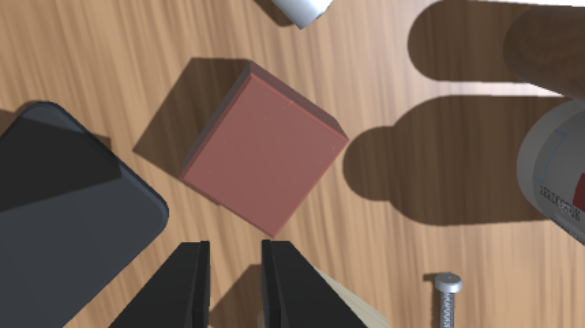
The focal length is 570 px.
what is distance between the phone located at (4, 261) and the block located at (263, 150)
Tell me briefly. About 132 millimetres, straight-line.
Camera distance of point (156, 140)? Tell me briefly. 241 millimetres.
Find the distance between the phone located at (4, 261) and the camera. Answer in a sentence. It's roughly 243 millimetres from the lens.
